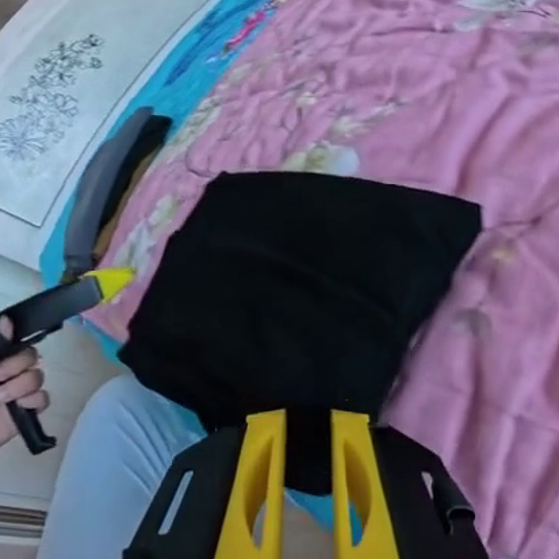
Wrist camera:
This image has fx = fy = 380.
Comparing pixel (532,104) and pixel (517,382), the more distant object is pixel (532,104).
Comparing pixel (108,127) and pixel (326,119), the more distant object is pixel (108,127).
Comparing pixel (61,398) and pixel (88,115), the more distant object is pixel (61,398).
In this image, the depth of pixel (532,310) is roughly 9.0 in.
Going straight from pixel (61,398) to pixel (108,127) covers 45.9 in.
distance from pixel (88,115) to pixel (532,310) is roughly 61.0 in
